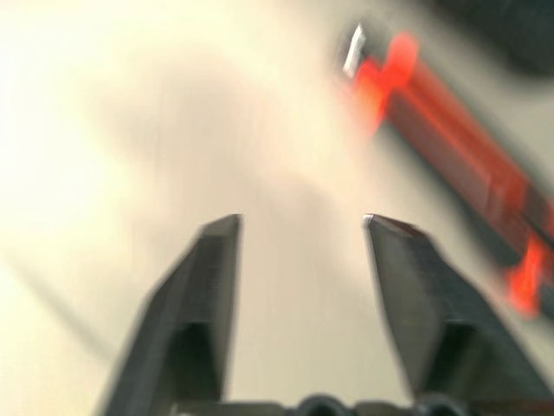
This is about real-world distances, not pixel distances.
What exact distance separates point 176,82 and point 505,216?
0.477ft

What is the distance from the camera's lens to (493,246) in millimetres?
135

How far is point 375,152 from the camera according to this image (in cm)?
14.4

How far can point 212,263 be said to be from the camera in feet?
0.238

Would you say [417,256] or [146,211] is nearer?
[417,256]

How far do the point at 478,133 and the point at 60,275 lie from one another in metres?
0.177

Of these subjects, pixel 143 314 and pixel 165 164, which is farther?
pixel 165 164

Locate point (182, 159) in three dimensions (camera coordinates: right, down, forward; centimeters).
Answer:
(-4.0, -2.0, 14.3)

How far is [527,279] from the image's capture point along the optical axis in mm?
133

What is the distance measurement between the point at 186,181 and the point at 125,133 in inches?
1.33

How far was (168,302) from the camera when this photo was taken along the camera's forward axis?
0.066 metres

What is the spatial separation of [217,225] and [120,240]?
69 mm

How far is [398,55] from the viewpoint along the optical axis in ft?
0.463

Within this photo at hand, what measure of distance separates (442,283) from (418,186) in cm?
8.1

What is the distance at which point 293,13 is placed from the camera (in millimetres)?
149

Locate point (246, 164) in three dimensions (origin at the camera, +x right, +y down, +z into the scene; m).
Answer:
(-0.013, -0.019, 0.143)

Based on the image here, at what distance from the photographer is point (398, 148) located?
0.143m

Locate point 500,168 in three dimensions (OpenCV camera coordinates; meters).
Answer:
(0.089, -0.016, 0.135)

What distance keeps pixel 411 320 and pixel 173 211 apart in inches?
3.96

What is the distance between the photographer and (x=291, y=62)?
147 millimetres
